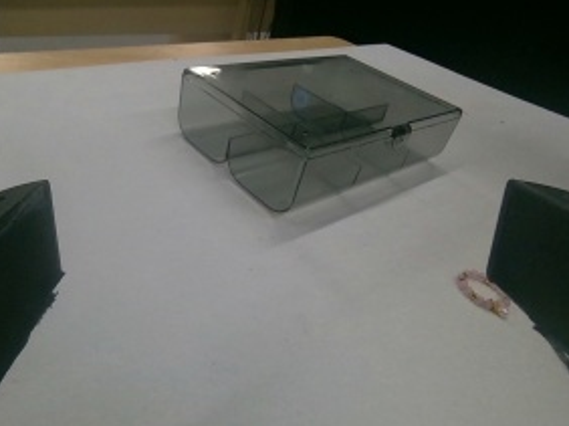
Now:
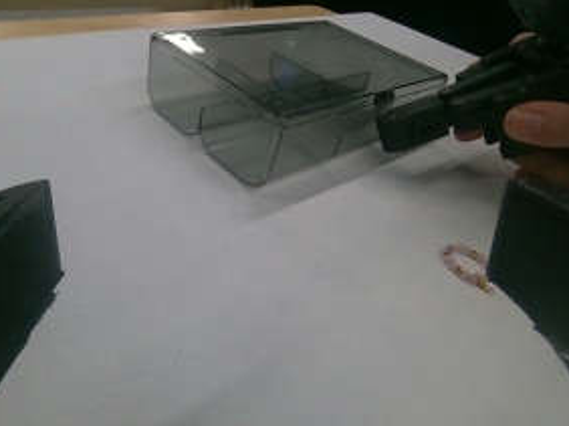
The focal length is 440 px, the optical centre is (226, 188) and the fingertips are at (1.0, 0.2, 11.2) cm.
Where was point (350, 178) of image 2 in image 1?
[368, 206]
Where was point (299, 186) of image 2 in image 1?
[321, 213]
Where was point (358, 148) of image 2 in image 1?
[376, 178]
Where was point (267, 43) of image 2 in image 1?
[289, 76]
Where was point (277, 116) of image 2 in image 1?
[302, 147]
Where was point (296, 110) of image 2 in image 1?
[319, 142]
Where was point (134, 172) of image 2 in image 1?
[166, 197]
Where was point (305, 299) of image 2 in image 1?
[327, 319]
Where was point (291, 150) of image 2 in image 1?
[314, 179]
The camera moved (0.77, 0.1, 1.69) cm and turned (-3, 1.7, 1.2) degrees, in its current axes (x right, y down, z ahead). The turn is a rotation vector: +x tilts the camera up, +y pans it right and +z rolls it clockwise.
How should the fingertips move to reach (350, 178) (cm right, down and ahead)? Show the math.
In image 1: (368, 206)
Lens distortion: small
With the camera's turn undone = (368, 206) rotated by (3, -1.7, -1.2) degrees = (354, 180)
Parallax in x = 354 − 350 = 4 px, too small to triangulate
Depth by eye ≈ 28.0 cm
Right of the camera = (x − centre x) × depth ÷ focal length = (350 − 226) × 28.0 ÷ 440 = 7.9 cm
Down from the camera = (y − centre y) × depth ÷ focal length = (178 − 188) × 28.0 ÷ 440 = -0.6 cm
From the fingertips = (right, down, depth) − fingertips = (7.9, -0.6, 28.0) − (1.0, 0.2, 11.2) = (6.9, -0.8, 16.8) cm
Between the fingers? no
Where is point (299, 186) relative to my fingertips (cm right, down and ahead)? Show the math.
In image 1: (321, 213)
Lens distortion: small
With the camera's turn undone = (321, 213) rotated by (3, -1.7, -1.2) degrees = (308, 188)
Parallax in x = 308 − 299 = 9 px, too small to triangulate
Depth by eye ≈ 26.3 cm
Right of the camera = (x − centre x) × depth ÷ focal length = (299 − 226) × 26.3 ÷ 440 = 4.4 cm
Down from the camera = (y − centre y) × depth ÷ focal length = (186 − 188) × 26.3 ÷ 440 = -0.1 cm
From the fingertips = (right, down, depth) − fingertips = (4.4, -0.1, 26.3) − (1.0, 0.2, 11.2) = (3.4, -0.3, 15.1) cm
Between the fingers? no
